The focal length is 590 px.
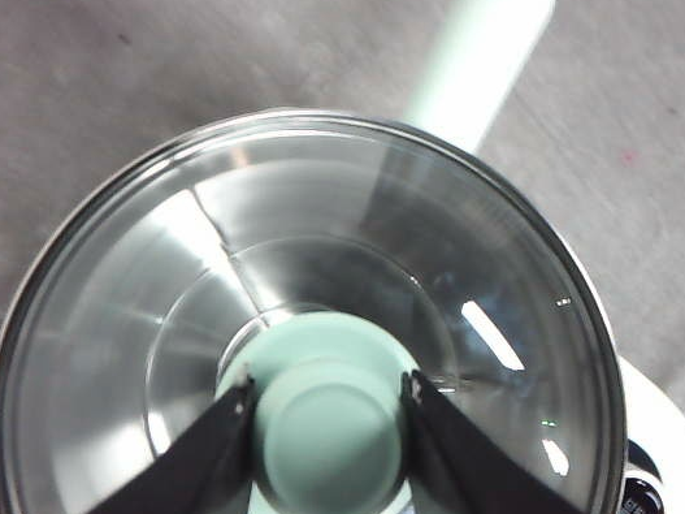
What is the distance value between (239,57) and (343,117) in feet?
0.574

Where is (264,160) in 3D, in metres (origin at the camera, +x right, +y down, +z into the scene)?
(-0.021, -0.026, 0.156)

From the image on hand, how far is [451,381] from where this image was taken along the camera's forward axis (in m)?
0.172

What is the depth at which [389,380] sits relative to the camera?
109 millimetres

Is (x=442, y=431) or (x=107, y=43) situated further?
(x=107, y=43)

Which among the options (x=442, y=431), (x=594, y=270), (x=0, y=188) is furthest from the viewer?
(x=594, y=270)

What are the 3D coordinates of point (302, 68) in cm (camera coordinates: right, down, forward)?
(-2.1, -9.9, 30.9)

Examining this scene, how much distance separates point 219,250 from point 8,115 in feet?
0.637

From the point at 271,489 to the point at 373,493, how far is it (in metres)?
0.017

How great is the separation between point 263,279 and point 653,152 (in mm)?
250

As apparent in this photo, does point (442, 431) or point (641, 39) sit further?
point (641, 39)

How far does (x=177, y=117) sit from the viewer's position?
299mm

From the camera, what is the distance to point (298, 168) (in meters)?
0.160

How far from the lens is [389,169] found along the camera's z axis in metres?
0.162

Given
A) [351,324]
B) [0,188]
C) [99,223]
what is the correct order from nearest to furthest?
1. [351,324]
2. [99,223]
3. [0,188]

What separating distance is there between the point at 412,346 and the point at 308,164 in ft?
0.202

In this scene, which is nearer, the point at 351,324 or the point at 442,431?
the point at 442,431

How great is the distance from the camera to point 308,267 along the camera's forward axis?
175 millimetres

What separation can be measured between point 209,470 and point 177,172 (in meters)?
0.087

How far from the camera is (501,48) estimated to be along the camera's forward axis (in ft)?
0.619

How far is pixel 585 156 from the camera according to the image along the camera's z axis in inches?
12.57

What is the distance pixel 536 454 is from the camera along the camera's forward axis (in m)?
0.160

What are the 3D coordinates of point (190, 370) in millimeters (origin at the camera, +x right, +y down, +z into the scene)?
(-44, 32, 169)
